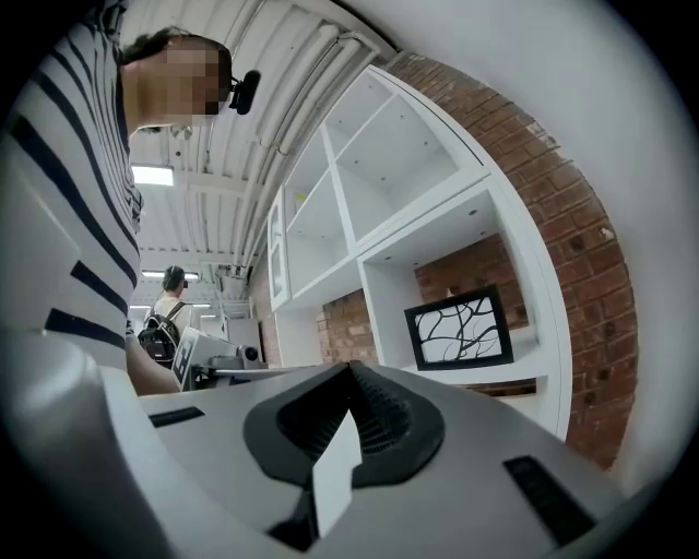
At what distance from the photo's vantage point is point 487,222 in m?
0.256

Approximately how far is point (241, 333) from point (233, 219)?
1.820m

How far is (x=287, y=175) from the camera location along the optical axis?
1.384 m

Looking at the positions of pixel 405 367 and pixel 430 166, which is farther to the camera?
pixel 430 166

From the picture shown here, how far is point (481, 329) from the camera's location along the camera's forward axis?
193 millimetres

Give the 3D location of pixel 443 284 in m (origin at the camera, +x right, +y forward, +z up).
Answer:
(0.307, 0.499, -0.019)

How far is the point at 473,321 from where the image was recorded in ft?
0.663

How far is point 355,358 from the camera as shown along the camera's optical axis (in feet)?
2.629

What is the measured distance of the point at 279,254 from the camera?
79.4 cm

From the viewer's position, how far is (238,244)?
2.109 metres

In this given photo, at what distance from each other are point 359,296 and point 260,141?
4.551ft

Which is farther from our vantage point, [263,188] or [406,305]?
[263,188]

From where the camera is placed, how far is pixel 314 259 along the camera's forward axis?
2.576 ft

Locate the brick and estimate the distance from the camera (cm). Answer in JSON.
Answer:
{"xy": [458, 273], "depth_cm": 46.4}

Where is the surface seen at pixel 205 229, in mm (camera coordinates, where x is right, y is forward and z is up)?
(-2350, 2123, 796)

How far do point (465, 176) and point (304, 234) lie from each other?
2.349ft

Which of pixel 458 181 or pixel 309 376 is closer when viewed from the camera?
pixel 309 376

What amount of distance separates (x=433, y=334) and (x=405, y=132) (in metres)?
0.523
